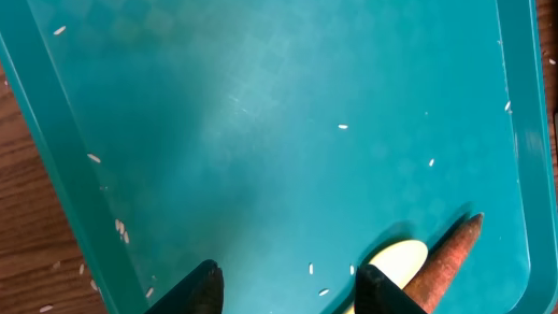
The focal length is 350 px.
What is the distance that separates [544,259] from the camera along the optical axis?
26.2cm

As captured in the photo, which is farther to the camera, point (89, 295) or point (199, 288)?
point (89, 295)

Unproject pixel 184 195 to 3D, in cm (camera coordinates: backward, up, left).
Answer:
(-20.2, -2.2, 5.4)

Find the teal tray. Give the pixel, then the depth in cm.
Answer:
[269,69], 20.1 cm

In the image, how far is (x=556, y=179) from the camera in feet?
0.879

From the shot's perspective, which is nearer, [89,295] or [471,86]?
[89,295]

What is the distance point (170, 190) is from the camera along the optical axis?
0.658 feet

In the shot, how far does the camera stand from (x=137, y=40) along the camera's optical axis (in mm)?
185

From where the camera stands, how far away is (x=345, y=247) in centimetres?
22.9

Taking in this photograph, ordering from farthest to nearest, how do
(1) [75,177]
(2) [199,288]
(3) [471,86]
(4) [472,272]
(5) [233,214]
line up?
(4) [472,272]
(3) [471,86]
(5) [233,214]
(1) [75,177]
(2) [199,288]

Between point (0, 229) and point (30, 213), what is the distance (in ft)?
0.054

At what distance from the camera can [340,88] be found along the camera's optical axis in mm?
212

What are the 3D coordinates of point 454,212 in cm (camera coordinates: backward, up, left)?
(-24.4, -3.9, -12.5)

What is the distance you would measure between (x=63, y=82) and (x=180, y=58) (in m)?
0.059

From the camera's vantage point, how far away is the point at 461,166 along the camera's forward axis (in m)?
0.240

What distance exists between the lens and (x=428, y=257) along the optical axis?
0.245 metres

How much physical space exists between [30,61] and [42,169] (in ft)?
0.182

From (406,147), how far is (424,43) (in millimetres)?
68
